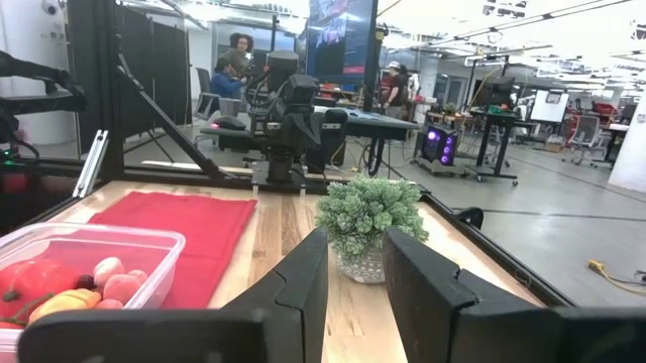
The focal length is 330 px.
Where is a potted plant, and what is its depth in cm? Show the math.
Location: (368, 205)
Opposite edges: (362, 178), (382, 281)
Size in pixels = √((382 − 362)² + (281 − 178)²) = 105 px
Physical size ≈ 13.8 cm
Depth = focal length × physical size / size in pixels = 330 × 13.8 / 105 = 43.4 cm
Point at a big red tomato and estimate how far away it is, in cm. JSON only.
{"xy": [34, 277], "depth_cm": 29.4}
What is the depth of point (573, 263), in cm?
243.5
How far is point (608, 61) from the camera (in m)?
4.94
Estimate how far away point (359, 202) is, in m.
0.39
